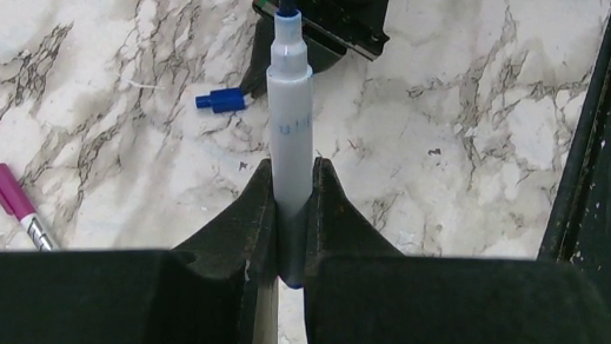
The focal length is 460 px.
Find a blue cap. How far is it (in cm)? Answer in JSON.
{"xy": [224, 100], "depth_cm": 32.1}
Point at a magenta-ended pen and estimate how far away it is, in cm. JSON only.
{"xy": [8, 193], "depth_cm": 28.9}
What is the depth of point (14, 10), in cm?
34.1
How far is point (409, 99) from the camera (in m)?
0.34
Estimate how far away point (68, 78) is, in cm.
32.8
